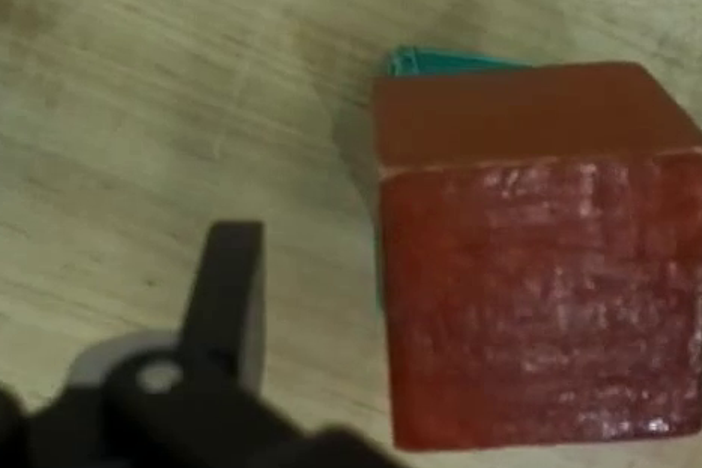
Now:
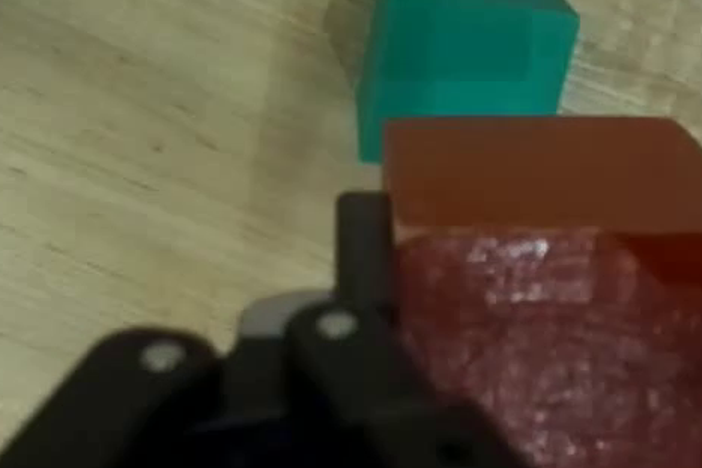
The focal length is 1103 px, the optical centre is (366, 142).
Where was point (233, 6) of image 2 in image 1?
[229, 122]
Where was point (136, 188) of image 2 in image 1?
[129, 327]
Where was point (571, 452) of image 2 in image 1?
moved
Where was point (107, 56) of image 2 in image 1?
[89, 183]
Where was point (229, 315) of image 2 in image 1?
hidden
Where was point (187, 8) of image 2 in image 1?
[176, 126]
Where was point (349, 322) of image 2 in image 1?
on the gripper
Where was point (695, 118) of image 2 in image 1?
out of view
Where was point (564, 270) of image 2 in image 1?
moved
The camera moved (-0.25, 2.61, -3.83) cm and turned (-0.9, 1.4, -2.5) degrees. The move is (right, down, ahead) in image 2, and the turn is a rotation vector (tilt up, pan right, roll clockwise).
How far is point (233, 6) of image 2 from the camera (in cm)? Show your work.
Same point in image 1: (229, 122)
Lens distortion: small
With the camera's turn undone = (229, 122) rotated by (0.9, -1.4, 2.5) degrees = (203, 98)
Shift in y = 98 − 6 = 92 px
Pixels from centre = 98 − 142 = -44 px
Depth = (focal length × move down − pixels from centre × move ahead) / shift = (1103 × 2.61 − (-44) × (-3.83)) / 92 = (2878.83 − 168.52) / 92 = 2710.31 / 92 = 29.5 cm
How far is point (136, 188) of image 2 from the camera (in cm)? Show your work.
Same point in image 1: (129, 327)
Lens distortion: small
With the camera's turn undone = (129, 327) rotated by (0.9, -1.4, 2.5) degrees = (94, 299)
Shift in y = 299 − 188 = 111 px
Pixels from centre = 299 − 142 = 157 px
Depth = (focal length × move down − pixels from centre × move ahead) / shift = (1103 × 2.61 − 157 × (-3.83)) / 111 = (2878.83 − (-601.31)) / 111 = 3480.14 / 111 = 31.4 cm
